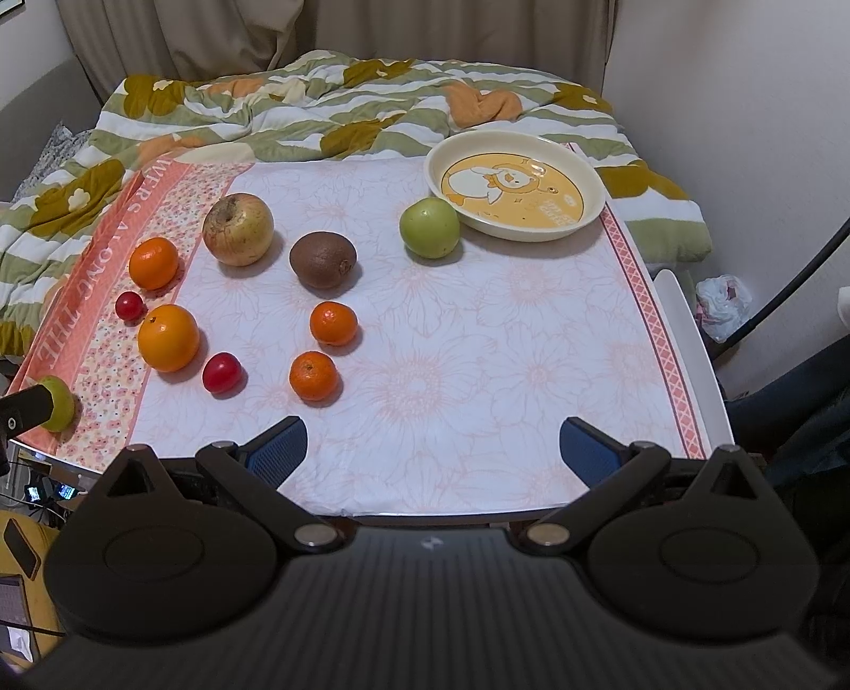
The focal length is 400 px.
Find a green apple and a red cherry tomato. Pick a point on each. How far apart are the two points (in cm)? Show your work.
Green apple: pixel (429, 228), depth: about 33.9 cm
Red cherry tomato: pixel (221, 373), depth: about 27.5 cm
Gap in the image plane: about 20.2 cm
Depth gap = 33.9 - 27.5 = 6.4 cm
Straight-line distance = sqrt(gap in the image plane^2 + depth gap^2) = sqrt(20.2^2 + 6.4^2) = 21.2 cm
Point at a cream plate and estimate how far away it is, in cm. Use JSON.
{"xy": [523, 233], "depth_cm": 34.9}
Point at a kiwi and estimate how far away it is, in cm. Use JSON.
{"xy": [322, 260], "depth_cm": 32.2}
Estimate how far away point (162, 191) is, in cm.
45.6
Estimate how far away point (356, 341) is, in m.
0.317
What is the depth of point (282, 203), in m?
0.422
